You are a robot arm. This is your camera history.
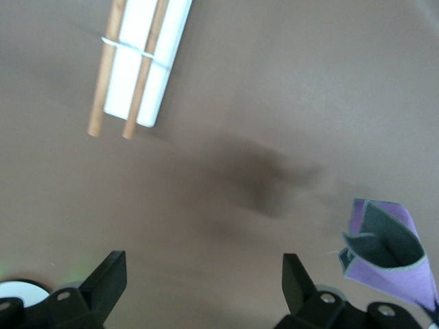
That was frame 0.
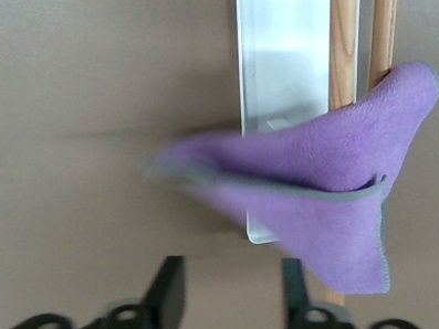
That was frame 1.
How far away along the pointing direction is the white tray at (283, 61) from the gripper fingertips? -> about 215 millimetres
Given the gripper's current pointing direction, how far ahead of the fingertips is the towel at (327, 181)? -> about 99 millimetres
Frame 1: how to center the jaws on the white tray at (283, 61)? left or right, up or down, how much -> right by 30 millimetres; up by 108 millimetres
